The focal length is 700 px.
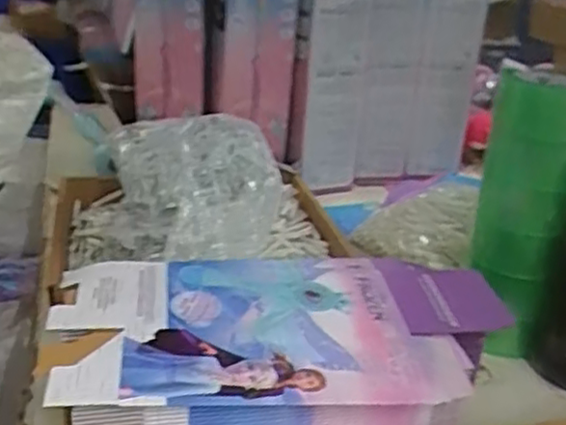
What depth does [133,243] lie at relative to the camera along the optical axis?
2.879ft

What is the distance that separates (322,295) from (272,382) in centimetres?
13.7

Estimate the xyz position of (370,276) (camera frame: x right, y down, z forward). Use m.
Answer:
(0.089, 0.065, 0.707)

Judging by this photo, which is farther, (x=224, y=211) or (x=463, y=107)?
(x=463, y=107)

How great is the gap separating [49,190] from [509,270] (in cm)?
79.4

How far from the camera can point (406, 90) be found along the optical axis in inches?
50.88

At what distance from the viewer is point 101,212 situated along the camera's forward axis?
1.078 meters

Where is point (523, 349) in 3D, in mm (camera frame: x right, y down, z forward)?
(288, 164, 838)

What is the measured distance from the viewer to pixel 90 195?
111.4 cm

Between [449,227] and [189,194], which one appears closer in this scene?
[189,194]

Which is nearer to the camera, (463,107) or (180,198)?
(180,198)

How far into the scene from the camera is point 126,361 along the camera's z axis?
1.816 ft

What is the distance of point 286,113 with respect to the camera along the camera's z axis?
1.220 metres

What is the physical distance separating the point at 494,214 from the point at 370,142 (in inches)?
19.86

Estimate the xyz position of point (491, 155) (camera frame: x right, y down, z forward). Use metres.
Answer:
(0.236, -0.065, 0.792)

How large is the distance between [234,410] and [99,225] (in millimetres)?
559

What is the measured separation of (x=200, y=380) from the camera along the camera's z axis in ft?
1.778

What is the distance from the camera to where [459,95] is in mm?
1296

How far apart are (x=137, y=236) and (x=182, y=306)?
0.887 feet

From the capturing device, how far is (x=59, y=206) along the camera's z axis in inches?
46.29

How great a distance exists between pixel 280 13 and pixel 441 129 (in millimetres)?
372

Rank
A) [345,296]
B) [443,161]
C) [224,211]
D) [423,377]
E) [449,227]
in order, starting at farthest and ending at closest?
[443,161] → [449,227] → [224,211] → [345,296] → [423,377]

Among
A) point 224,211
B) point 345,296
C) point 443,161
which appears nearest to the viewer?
point 345,296
